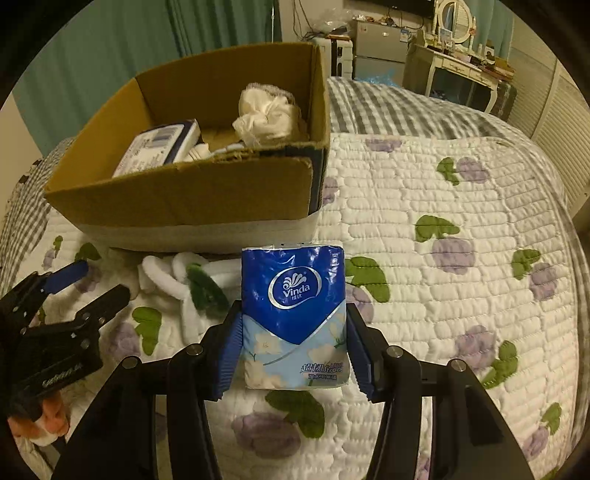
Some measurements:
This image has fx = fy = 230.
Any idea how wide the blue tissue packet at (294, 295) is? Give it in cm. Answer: roughly 4.7 cm
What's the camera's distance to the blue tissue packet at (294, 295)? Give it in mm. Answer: roughly 101 mm
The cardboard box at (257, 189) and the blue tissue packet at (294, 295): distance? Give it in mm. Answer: roughly 51 mm
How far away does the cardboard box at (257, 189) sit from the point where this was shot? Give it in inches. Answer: roughly 4.0 in
